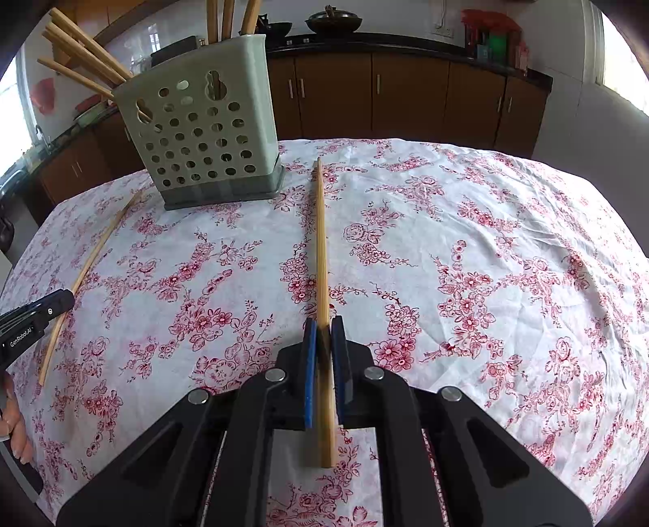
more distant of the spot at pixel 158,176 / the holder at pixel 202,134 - the spot at pixel 158,176
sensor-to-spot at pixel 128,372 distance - 11 cm
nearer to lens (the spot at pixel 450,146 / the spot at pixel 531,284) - the spot at pixel 531,284
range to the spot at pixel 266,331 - 13 cm
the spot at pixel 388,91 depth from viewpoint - 103 cm
